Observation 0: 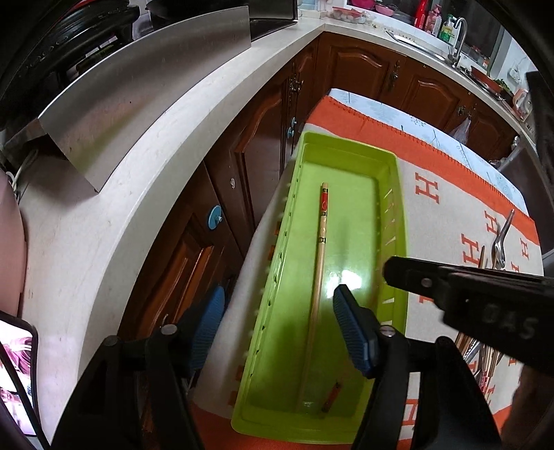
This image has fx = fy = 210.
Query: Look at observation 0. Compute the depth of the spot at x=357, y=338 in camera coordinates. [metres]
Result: Approximately 0.075 m
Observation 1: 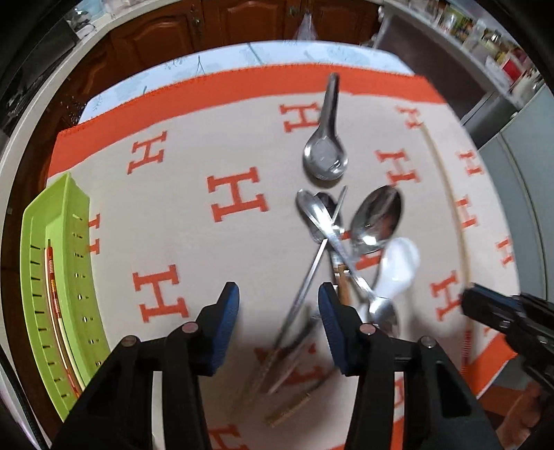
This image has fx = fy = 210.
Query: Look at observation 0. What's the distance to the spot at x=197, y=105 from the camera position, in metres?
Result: Approximately 0.175 m
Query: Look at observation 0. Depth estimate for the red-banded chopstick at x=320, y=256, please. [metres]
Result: Approximately 0.205 m
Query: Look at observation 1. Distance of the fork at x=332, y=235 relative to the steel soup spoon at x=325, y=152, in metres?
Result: Approximately 0.082 m
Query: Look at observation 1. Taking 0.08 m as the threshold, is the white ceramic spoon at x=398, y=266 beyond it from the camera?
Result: Yep
